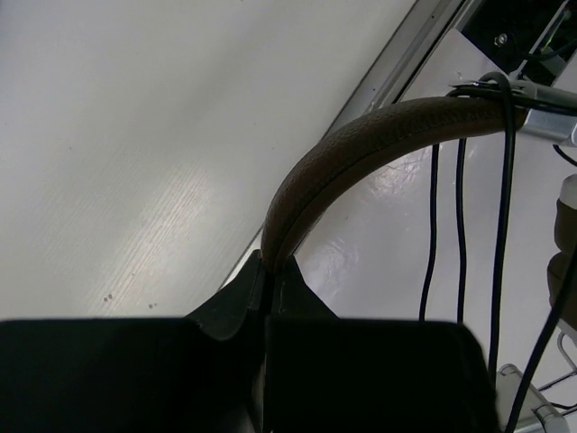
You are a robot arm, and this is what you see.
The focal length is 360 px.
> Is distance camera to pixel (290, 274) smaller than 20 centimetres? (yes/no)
yes
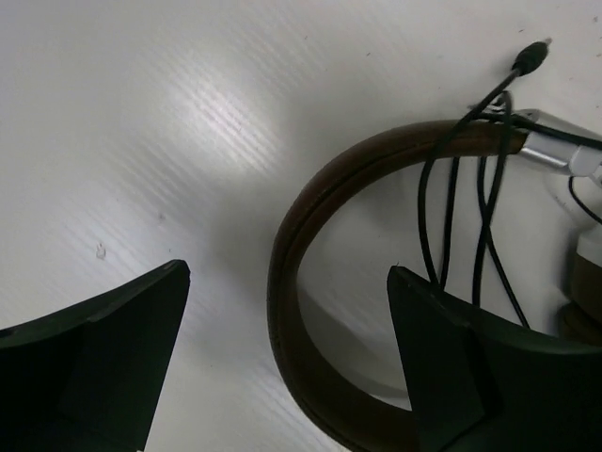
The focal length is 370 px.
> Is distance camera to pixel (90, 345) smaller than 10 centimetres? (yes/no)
yes
